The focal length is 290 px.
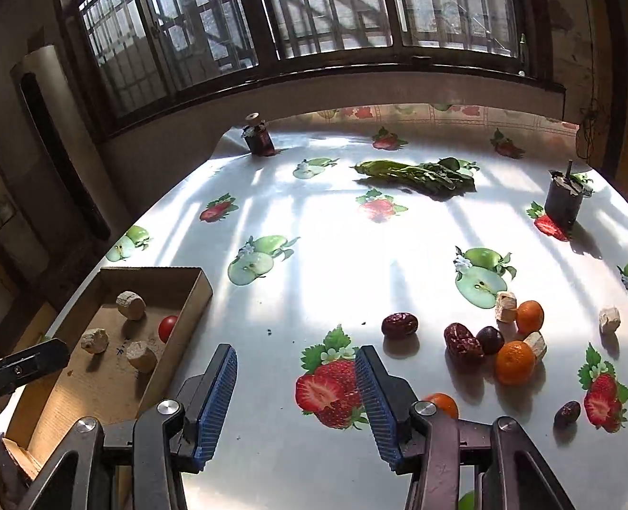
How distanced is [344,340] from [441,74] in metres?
1.175

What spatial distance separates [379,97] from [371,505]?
1279 mm

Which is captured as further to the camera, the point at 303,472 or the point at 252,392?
the point at 252,392

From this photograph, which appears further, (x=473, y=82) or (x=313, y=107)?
(x=313, y=107)

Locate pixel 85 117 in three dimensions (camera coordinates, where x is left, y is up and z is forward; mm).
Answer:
(1498, 966, 1344)

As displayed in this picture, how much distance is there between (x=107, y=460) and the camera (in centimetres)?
4.9

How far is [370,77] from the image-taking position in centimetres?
103.2

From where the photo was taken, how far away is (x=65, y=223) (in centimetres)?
140.1

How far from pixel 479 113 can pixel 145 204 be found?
2019mm

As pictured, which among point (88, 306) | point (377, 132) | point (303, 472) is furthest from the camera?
point (377, 132)

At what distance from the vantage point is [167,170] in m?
1.581

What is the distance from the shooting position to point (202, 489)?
0.514 feet

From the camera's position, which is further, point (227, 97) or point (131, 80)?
point (131, 80)

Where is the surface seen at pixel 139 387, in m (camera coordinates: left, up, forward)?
(0.173, -0.131, 0.230)

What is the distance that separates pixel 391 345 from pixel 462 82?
118.3 centimetres

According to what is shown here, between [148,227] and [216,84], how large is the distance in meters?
1.237

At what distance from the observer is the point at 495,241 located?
1.003ft

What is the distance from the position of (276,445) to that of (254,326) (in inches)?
4.75

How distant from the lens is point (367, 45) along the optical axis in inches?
41.97

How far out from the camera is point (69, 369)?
253 millimetres

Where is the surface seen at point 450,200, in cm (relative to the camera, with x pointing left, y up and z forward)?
(-19.5, 7.9, 38.0)

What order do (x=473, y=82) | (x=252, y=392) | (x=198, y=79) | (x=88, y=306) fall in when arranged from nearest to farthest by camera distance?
(x=252, y=392)
(x=88, y=306)
(x=473, y=82)
(x=198, y=79)

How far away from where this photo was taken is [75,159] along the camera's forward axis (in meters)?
1.283
